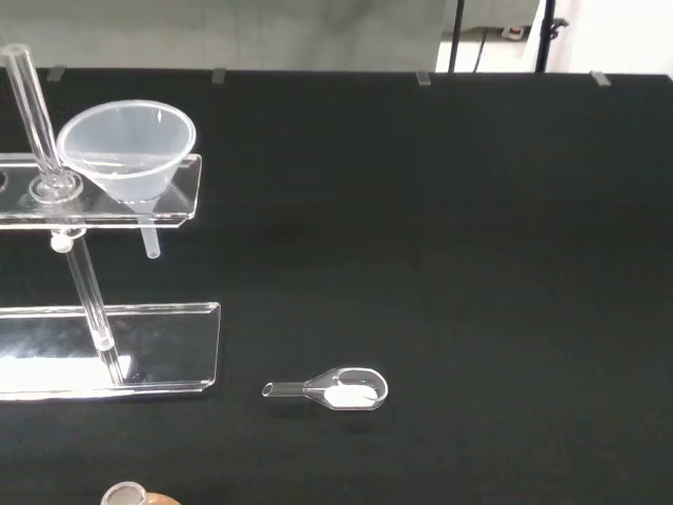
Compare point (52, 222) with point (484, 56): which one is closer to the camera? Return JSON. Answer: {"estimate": "point (52, 222)"}
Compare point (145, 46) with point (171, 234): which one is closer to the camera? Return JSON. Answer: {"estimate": "point (171, 234)"}
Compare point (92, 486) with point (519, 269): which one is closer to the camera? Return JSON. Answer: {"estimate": "point (92, 486)"}
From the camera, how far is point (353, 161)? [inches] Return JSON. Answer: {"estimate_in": 32.3}
